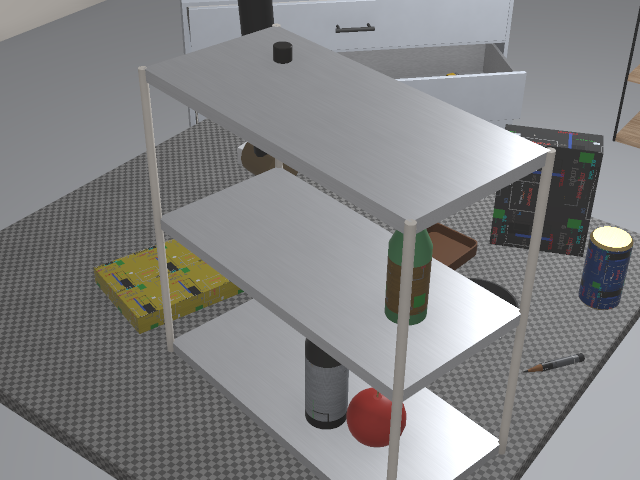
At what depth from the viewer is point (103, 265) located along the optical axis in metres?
1.571

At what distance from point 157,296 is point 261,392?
0.263 m

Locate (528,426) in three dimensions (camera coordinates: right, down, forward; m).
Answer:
(0.287, 0.257, 1.323)

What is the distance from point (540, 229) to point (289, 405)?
45.2 cm

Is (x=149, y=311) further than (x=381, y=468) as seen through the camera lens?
Yes

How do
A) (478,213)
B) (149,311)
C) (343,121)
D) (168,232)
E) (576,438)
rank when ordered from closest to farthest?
(343,121) → (168,232) → (149,311) → (478,213) → (576,438)

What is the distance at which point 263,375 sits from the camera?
137.8cm

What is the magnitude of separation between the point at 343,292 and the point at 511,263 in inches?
21.64

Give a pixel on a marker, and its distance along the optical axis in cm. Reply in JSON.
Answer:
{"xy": [557, 363], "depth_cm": 141.5}

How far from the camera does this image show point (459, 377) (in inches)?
55.27

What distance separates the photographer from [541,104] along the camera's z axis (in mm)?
3568

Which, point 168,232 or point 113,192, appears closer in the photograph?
point 168,232

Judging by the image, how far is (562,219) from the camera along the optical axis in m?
1.626

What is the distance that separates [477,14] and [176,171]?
1.040m

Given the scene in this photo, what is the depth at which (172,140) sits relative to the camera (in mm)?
1990

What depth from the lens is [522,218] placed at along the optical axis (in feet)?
5.392

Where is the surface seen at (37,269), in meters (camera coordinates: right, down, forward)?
(-0.474, 0.049, 1.614)

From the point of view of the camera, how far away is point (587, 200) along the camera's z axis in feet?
5.234

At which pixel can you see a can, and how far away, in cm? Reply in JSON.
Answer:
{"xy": [605, 268], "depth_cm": 148.8}
